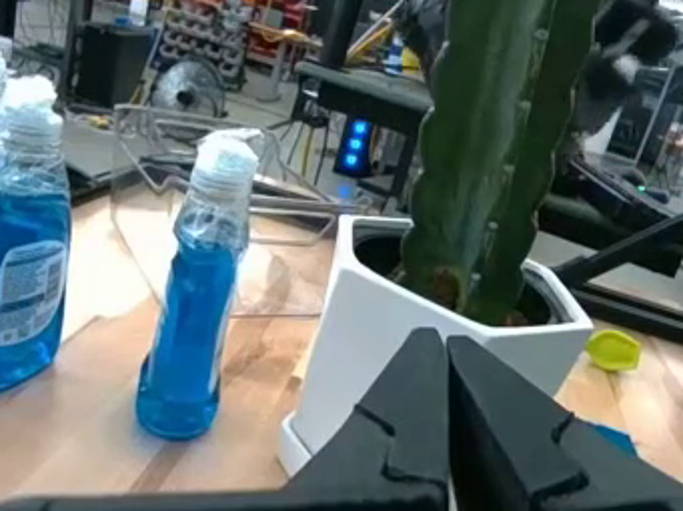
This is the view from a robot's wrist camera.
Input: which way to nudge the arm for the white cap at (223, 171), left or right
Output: Pretty sure it's left.
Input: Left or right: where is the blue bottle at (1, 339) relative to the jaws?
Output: Should be left.
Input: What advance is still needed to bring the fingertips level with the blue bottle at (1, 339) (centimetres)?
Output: 21.7 centimetres more.
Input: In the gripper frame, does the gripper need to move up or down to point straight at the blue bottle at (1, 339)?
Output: It's down in the gripper's frame.
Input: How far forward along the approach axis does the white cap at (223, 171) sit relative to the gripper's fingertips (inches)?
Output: Close to 8.6 inches.
